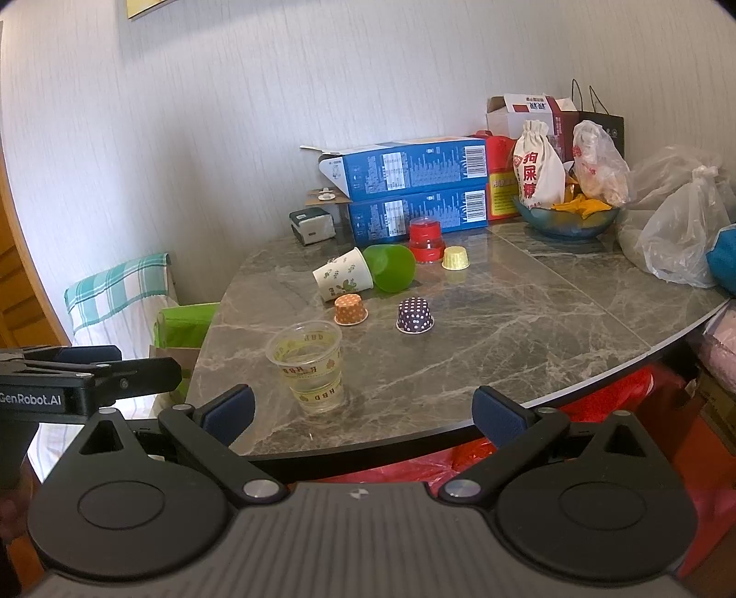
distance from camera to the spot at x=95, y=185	30.1 in
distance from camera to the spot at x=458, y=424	11.5 in
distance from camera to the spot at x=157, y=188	32.1 in
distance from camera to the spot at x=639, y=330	13.0 in
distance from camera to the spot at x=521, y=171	23.2 in
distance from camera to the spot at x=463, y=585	1.3 in
